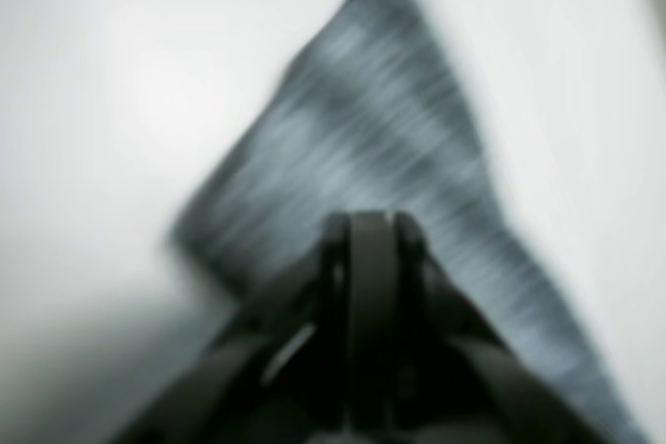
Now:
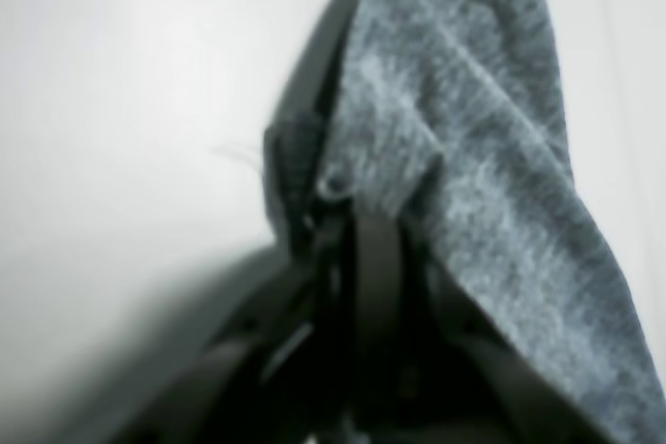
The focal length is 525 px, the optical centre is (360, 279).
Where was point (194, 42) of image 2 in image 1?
[188, 115]
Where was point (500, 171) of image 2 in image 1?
[443, 199]
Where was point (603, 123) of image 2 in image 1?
[547, 151]
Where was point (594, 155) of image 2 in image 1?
[539, 179]
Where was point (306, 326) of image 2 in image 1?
on the gripper
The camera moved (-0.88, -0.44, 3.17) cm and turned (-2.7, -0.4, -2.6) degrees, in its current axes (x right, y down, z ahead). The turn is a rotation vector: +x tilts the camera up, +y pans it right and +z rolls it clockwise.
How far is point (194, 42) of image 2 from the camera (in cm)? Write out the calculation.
Same point in image 1: (188, 115)
Lens distortion: small
Corrected for the turn = (188, 115) rotated by (2.7, 0.4, 2.6) degrees = (198, 80)
Disparity in y = 80 - 42 = 38 px
Pixels from centre = 80 - 279 = -199 px
Depth = (focal length · move down - pixels from centre · move ahead) / disparity = (525 · (-0.44) - (-199) · 3.17) / 38 = (-231 - (-630.83)) / 38 = 399.83 / 38 = 10.5 cm
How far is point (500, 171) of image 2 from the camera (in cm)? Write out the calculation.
Same point in image 1: (443, 199)
Lens distortion: small
Corrected for the turn = (443, 199) rotated by (2.7, 0.4, 2.6) degrees = (452, 177)
Disparity in x = 452 - 500 = -48 px
Pixels from centre = 452 - 360 = 92 px
Depth = (focal length · move right - pixels from centre · move ahead) / disparity = (525 · (-0.88) - 92 · 3.17) / (-48) = (-462 - 291.64) / (-48) = -753.64 / (-48) = 15.7 cm
